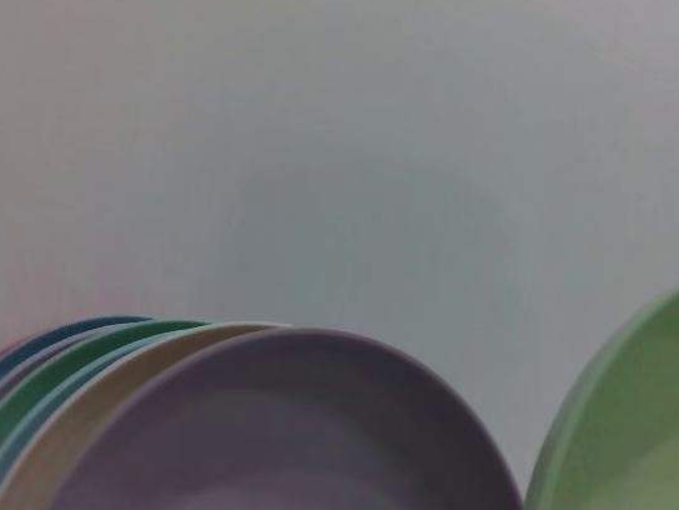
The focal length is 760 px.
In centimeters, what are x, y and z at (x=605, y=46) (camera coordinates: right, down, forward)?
(19.2, -15.0, 55.8)

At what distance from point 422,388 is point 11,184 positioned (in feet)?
0.84

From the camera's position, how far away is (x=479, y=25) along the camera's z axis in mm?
519

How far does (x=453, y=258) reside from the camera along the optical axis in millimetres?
498

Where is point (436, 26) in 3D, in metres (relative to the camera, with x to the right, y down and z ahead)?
(0.064, -0.151, 0.506)

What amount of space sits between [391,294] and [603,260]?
0.17 meters

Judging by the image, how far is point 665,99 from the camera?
575mm

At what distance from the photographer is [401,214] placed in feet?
1.60

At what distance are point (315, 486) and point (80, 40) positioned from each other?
0.28 m

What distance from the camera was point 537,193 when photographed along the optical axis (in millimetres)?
526

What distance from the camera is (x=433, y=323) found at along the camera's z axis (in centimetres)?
48.9

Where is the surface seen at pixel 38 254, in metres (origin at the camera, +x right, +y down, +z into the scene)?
(-0.161, 0.000, 0.405)

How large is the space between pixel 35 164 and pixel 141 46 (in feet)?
0.30

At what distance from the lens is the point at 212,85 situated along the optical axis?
0.45m

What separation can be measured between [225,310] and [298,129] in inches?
4.74

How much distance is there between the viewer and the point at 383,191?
0.48 metres

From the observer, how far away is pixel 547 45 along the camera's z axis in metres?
0.54

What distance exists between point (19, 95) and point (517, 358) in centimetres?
34.5
